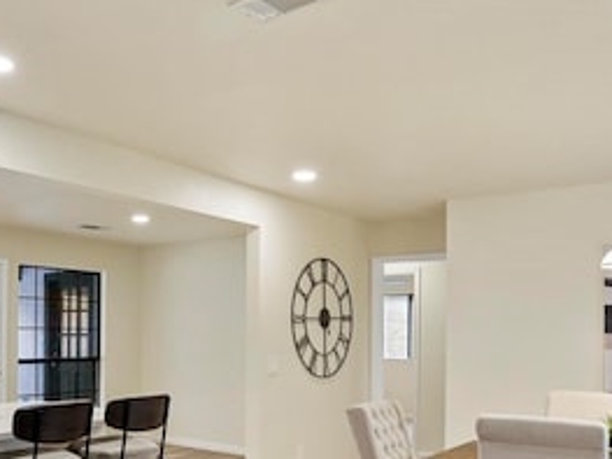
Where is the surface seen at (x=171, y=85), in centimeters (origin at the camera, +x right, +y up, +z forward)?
(-62, 62, 305)

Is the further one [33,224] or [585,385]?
[33,224]

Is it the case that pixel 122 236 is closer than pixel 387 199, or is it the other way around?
pixel 387 199

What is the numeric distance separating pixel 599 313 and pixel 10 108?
4078 millimetres

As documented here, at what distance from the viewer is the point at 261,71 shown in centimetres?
294

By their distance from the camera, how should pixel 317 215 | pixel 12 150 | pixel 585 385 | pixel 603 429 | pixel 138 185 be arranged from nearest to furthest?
pixel 603 429 < pixel 12 150 < pixel 138 185 < pixel 585 385 < pixel 317 215

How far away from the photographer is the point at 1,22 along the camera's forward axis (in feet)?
7.94

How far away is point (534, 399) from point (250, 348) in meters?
2.15

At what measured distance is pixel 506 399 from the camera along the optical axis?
204 inches

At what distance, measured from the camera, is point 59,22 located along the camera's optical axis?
2434 millimetres

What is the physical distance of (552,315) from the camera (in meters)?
5.12

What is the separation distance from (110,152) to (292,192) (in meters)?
1.77

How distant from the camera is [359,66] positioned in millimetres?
2920

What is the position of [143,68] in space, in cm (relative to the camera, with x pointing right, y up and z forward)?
(-69, 65, 287)

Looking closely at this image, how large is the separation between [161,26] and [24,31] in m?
0.51

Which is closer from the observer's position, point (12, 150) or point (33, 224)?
point (12, 150)

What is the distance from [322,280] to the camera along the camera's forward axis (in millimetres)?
5928

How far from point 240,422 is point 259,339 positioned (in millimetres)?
2514

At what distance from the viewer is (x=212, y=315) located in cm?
742

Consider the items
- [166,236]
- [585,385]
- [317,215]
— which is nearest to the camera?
[585,385]

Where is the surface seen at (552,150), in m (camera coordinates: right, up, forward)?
(1.41, 0.43, 4.23)

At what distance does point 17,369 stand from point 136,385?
5.59ft

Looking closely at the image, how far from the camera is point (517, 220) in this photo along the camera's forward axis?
17.6 ft
